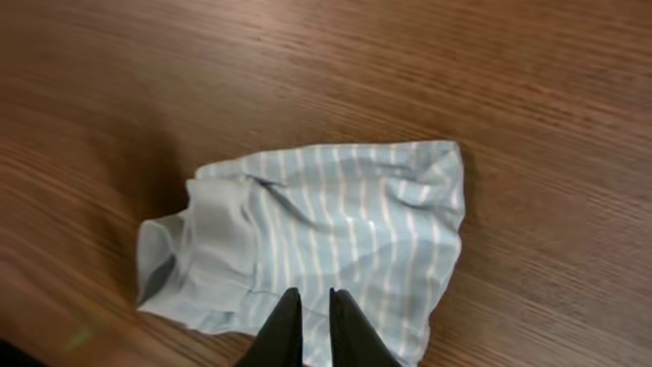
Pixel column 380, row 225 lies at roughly 0.167m from the camera.
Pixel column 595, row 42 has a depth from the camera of 0.132m.
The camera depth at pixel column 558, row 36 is 0.135m.
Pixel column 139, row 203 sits 0.234m from the camera.
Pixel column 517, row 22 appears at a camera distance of 0.138m.
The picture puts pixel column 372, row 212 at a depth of 0.167m.
